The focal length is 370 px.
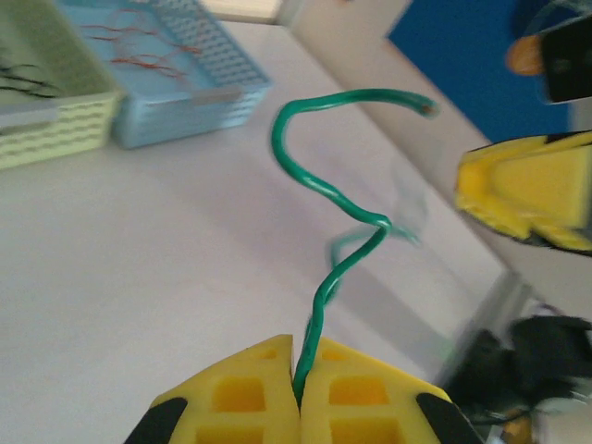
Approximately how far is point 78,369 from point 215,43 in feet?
1.496

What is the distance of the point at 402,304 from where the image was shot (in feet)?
1.597

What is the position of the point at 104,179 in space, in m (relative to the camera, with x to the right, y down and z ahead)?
(-0.204, -0.044, 0.383)

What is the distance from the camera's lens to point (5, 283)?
287mm

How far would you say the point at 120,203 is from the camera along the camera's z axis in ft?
1.237

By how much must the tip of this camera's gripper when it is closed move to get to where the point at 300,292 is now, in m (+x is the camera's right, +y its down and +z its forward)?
(0.003, 0.047, 0.326)

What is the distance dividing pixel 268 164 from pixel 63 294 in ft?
1.010

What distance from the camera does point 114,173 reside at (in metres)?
0.394

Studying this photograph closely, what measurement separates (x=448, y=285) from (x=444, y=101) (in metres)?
0.349

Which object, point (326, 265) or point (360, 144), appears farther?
point (360, 144)

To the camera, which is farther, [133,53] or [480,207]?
[133,53]

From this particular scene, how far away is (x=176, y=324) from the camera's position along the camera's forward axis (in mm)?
333

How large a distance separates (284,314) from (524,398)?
270mm

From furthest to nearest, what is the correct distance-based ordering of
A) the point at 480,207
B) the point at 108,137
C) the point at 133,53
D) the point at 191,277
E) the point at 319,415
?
the point at 133,53
the point at 108,137
the point at 191,277
the point at 480,207
the point at 319,415

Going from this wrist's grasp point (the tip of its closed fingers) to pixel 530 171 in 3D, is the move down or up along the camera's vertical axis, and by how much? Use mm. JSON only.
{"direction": "up", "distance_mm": 57}

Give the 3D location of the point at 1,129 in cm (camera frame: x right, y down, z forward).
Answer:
(-24.0, -7.5, 29.2)

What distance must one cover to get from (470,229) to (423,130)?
0.215m

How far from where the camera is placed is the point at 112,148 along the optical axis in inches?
16.17

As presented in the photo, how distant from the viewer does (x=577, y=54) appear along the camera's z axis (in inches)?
7.80

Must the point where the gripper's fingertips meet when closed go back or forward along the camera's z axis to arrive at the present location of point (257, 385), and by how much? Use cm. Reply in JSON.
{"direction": "back", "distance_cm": 2.2}

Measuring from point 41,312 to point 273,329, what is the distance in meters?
0.204

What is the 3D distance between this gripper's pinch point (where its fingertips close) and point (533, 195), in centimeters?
13.0

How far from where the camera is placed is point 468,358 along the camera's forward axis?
0.474m

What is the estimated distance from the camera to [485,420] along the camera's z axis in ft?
1.393

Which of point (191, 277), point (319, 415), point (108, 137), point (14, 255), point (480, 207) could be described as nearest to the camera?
point (319, 415)

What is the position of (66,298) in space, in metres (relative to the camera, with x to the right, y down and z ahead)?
(-0.193, 0.064, 0.302)

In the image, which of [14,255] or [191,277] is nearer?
[14,255]
